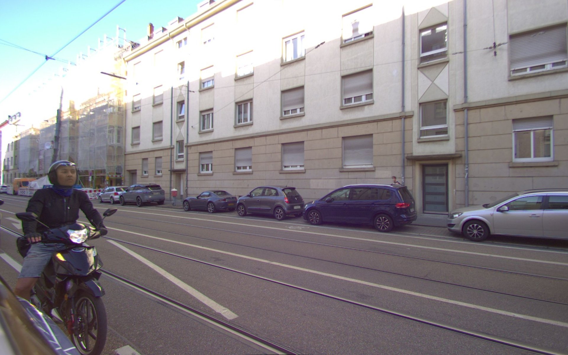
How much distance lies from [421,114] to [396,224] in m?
5.80

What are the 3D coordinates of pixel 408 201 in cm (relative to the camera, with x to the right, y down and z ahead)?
(440, 83, 1009)

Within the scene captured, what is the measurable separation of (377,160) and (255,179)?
8.16 metres

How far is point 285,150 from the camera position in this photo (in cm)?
1823

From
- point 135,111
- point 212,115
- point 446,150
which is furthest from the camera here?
point 135,111

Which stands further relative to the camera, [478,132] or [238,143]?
[238,143]

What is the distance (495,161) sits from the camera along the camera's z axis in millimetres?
11580

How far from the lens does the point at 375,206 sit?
10.5m

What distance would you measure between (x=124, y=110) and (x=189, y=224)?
25.2 m

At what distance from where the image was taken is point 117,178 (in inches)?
1200

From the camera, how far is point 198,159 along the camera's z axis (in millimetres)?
23401

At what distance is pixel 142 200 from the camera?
21.0 metres

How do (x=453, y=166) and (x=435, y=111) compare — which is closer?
(x=453, y=166)

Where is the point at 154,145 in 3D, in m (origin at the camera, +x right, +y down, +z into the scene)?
(-11.76, -2.81, 27.68)

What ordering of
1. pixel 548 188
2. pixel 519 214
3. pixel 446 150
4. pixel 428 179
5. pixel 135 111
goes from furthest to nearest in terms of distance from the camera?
pixel 135 111 > pixel 428 179 > pixel 446 150 > pixel 548 188 > pixel 519 214

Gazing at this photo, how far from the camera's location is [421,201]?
13321 millimetres

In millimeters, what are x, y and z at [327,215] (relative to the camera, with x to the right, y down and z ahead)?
(1875, 1496, 11611)

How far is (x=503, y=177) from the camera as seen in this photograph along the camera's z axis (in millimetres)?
11390

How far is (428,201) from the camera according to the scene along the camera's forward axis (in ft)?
44.2

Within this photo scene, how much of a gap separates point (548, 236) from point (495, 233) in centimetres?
112

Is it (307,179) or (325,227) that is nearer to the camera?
(325,227)

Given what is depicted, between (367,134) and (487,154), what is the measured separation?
5.12 metres

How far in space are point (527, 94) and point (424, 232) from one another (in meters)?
6.53
